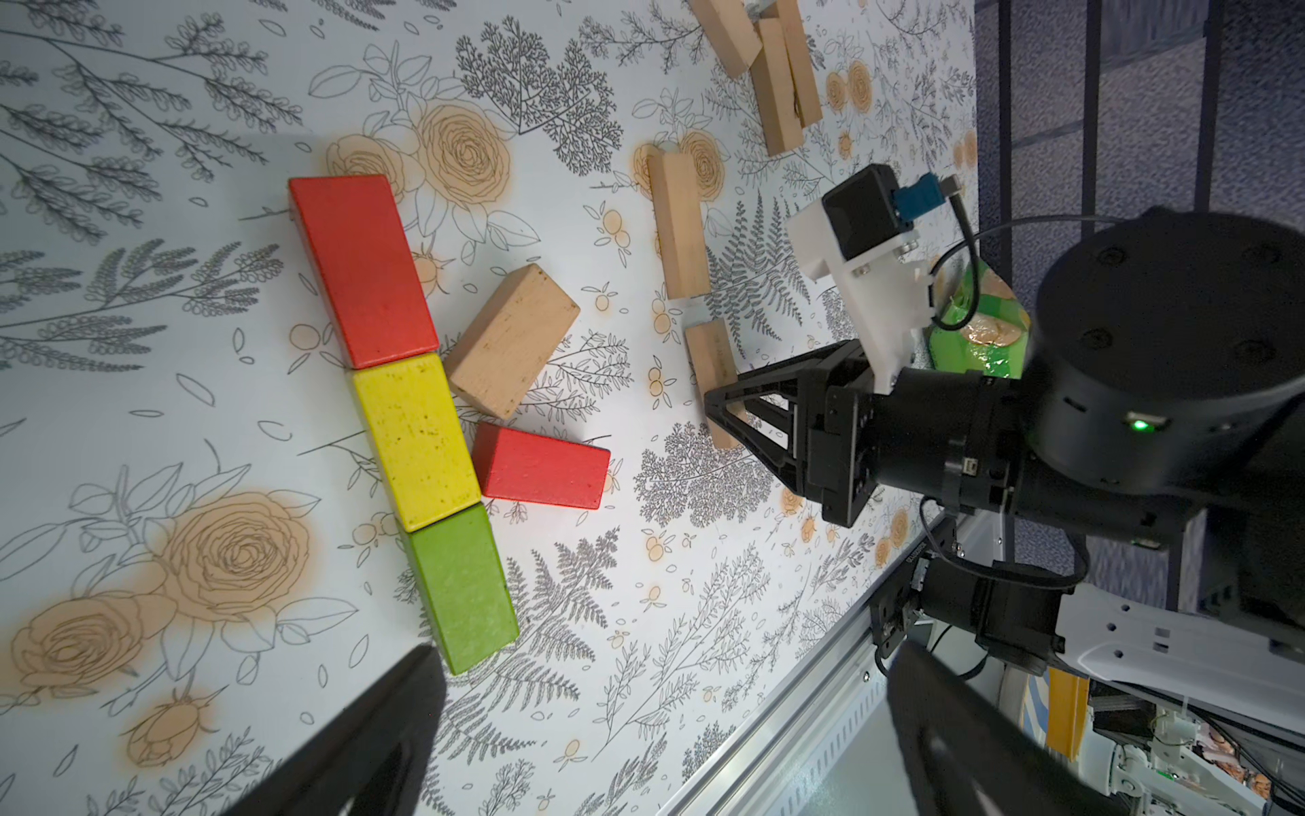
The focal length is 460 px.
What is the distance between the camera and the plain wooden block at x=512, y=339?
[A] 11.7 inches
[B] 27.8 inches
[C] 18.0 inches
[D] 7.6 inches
D

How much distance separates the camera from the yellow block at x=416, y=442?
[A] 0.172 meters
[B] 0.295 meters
A

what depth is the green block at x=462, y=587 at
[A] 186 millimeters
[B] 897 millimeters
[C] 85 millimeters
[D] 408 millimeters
A

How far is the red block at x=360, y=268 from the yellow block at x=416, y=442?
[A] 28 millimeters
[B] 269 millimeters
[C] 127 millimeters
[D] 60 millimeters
D

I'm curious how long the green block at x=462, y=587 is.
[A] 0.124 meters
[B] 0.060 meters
B

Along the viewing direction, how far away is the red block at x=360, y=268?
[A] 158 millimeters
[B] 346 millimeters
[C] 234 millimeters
A

